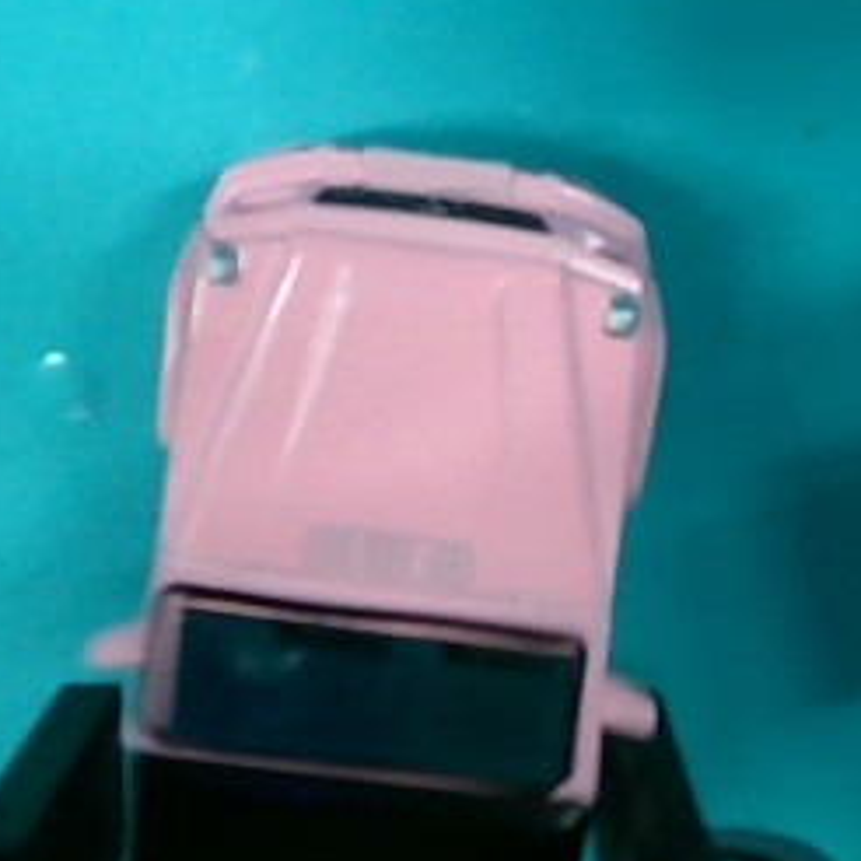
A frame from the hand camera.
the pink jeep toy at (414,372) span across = 48 mm.
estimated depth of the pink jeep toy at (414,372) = 138 mm.
